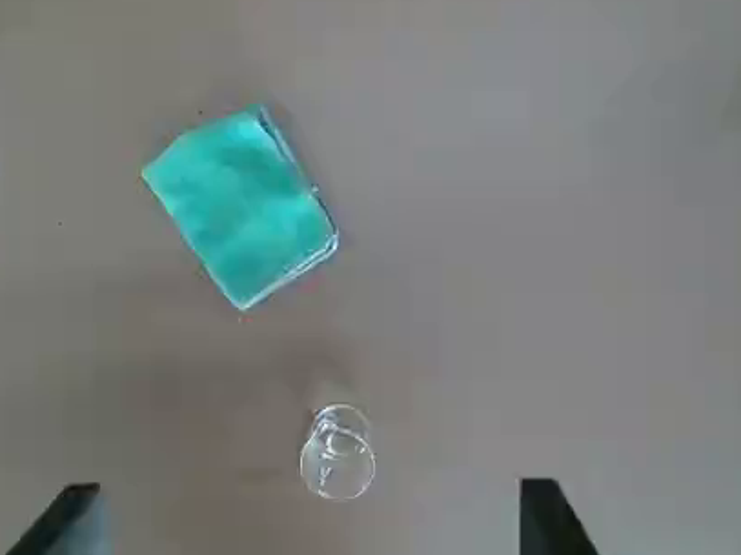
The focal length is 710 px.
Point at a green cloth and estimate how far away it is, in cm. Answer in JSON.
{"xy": [232, 184], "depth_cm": 58.8}
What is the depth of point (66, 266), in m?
0.615
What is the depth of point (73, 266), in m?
0.615
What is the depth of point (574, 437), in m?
0.627
